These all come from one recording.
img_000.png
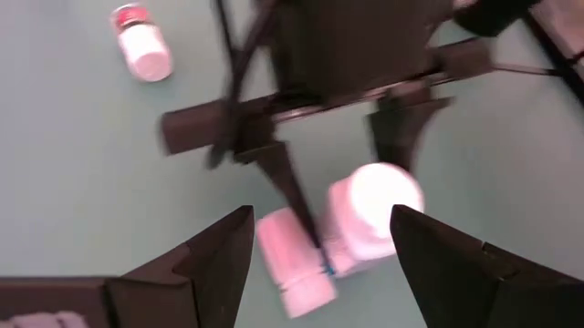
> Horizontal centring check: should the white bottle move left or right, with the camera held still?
left
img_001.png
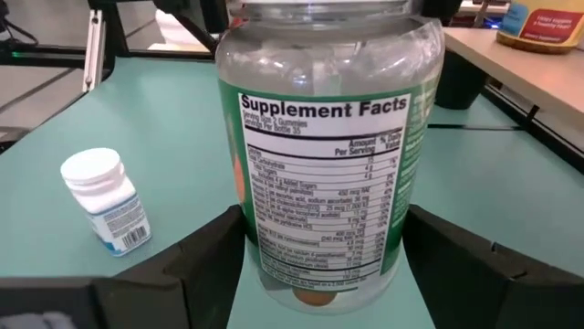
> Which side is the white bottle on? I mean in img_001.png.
left
